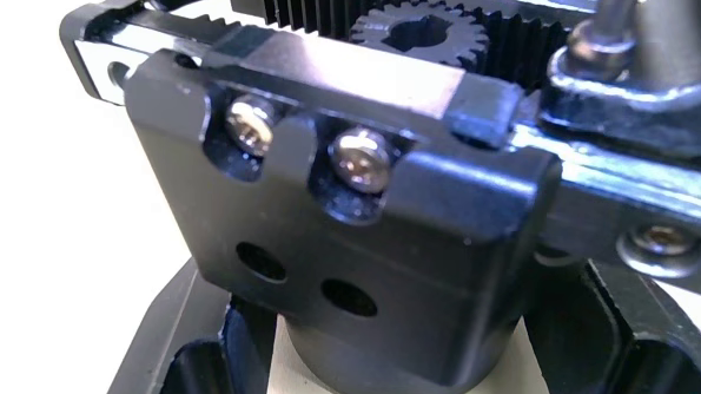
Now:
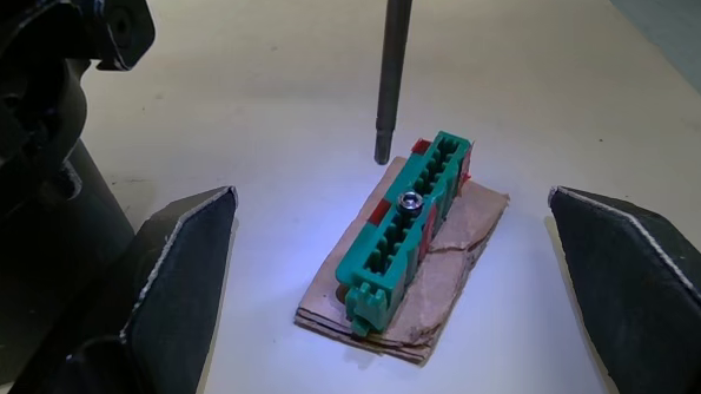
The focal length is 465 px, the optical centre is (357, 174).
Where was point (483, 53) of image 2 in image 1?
out of view
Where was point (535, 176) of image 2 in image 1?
out of view
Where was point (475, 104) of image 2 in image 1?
out of view
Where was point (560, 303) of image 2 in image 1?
out of view
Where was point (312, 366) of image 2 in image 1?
out of view
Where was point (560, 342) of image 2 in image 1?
out of view
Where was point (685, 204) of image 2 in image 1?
out of view
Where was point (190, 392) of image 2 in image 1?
on the gripper
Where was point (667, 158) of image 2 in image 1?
out of view
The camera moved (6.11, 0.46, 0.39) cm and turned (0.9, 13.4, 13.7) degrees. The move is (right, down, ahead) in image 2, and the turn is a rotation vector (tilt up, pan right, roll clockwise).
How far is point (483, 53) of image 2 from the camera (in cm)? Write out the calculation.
In image 1: out of view, so can't triangulate
Depth ≈ 15.2 cm
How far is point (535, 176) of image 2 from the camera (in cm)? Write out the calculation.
In image 1: out of view, so can't triangulate
Depth ≈ 11.4 cm
